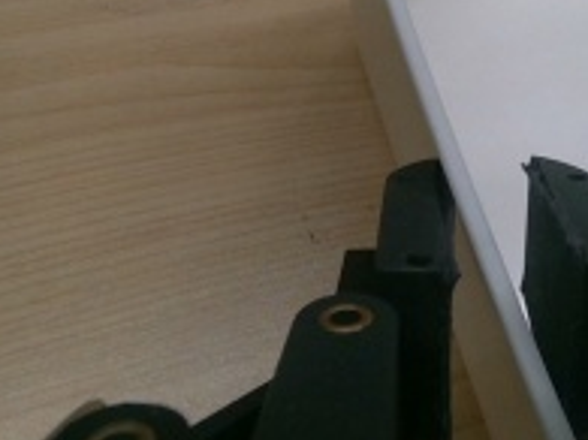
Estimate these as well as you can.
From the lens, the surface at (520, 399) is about 81 mm away.
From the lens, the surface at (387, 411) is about 58 mm away.
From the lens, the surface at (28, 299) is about 186 mm away.
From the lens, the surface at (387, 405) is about 59 mm away.
